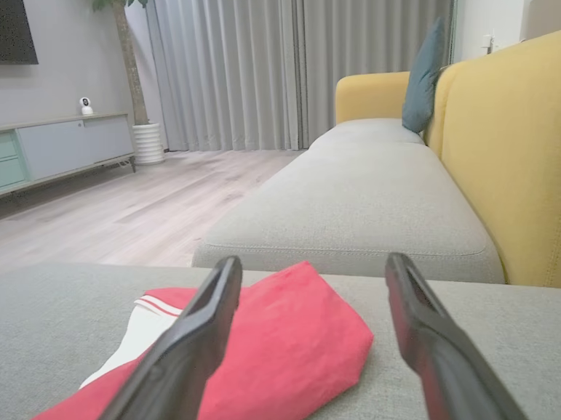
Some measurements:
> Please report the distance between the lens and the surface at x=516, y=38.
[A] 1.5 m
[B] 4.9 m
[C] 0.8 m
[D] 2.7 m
A
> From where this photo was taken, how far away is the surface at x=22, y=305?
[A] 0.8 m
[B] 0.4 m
B
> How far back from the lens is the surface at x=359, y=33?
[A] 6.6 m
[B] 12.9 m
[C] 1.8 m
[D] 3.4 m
D
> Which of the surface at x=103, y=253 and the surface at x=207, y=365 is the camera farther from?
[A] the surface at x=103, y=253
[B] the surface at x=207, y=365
A
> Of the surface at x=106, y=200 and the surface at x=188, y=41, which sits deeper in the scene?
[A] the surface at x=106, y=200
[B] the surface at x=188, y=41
B
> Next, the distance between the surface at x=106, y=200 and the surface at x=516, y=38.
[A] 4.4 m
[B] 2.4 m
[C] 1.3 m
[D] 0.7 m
B
